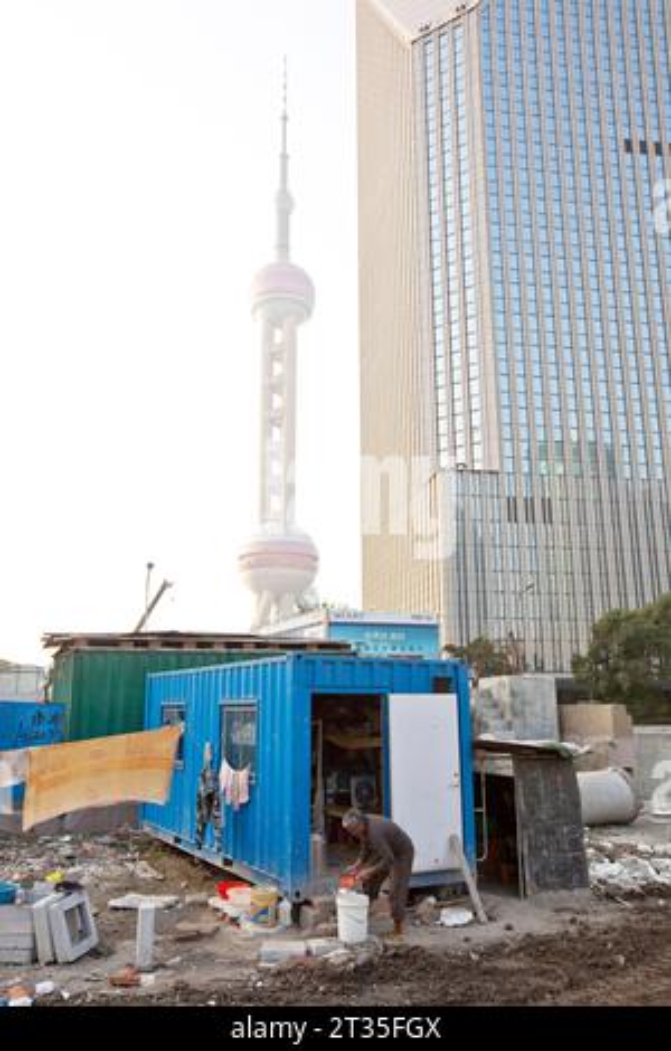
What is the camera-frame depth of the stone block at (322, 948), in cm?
812.9
